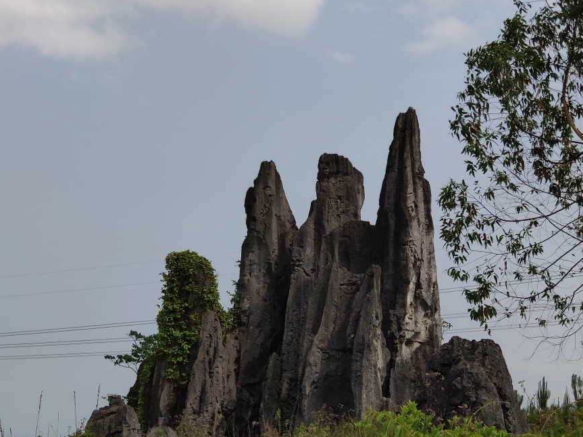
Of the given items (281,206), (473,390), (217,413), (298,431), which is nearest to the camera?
(473,390)

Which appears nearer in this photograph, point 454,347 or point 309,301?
point 454,347

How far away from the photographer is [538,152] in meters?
16.0

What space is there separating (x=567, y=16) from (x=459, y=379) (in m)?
10.7

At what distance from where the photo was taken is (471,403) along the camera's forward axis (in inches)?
350

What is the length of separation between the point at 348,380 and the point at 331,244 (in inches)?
192

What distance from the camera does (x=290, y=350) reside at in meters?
21.7

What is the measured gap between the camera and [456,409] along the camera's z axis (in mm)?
9015

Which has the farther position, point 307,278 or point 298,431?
point 307,278

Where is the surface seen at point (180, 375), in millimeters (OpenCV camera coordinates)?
(-3549, 4997, 21514)

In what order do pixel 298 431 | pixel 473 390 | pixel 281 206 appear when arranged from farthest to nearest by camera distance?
1. pixel 281 206
2. pixel 298 431
3. pixel 473 390

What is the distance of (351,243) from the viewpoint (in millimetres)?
22567

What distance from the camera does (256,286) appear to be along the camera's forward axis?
23.4m

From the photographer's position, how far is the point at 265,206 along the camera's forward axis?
24530mm

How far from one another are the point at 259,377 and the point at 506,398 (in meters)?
13.7

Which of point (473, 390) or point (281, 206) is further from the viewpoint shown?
point (281, 206)

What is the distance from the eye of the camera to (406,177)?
863 inches

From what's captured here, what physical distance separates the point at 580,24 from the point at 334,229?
10036 mm

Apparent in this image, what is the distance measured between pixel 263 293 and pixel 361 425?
59.9 ft

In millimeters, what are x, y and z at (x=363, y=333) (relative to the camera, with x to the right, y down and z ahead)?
(1972, 3181, 18437)

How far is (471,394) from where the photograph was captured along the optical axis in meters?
8.94

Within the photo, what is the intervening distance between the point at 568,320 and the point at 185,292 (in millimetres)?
12413

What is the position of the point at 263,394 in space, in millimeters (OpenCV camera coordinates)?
(-905, 5637, 21490)
